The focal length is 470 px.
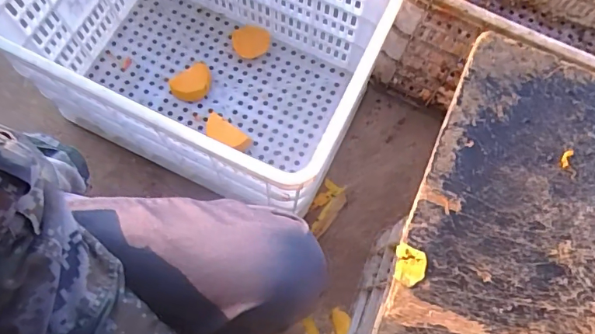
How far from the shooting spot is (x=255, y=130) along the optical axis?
0.88 meters

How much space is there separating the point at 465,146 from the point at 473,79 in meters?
0.09

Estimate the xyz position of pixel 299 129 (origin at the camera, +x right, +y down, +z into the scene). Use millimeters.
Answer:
(4, -71, 881)

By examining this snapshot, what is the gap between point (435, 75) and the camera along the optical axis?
0.82 meters

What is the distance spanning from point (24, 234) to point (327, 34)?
2.088 feet

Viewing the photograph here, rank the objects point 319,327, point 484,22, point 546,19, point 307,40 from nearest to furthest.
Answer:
point 484,22 < point 319,327 < point 307,40 < point 546,19

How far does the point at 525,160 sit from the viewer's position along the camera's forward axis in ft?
1.85

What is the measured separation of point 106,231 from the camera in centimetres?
40.9

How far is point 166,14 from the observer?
0.96m

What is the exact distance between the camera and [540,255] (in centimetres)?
53.3

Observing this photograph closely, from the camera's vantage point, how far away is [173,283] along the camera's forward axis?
0.39 metres

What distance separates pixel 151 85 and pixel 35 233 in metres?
0.60

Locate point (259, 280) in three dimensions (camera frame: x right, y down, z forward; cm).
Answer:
(-2.9, 8.7, 35.8)

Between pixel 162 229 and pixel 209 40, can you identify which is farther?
pixel 209 40

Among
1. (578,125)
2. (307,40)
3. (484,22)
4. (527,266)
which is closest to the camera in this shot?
(527,266)

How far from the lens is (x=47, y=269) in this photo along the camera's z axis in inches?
14.06

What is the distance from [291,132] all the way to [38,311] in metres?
0.58

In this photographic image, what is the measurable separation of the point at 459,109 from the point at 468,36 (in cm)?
17.5

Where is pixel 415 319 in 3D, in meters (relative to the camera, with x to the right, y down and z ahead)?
(0.127, 0.165, 0.505)

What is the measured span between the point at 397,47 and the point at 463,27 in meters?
0.13

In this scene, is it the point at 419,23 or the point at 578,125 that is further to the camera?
the point at 419,23

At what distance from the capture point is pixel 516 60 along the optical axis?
0.60 meters

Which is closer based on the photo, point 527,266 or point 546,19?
point 527,266
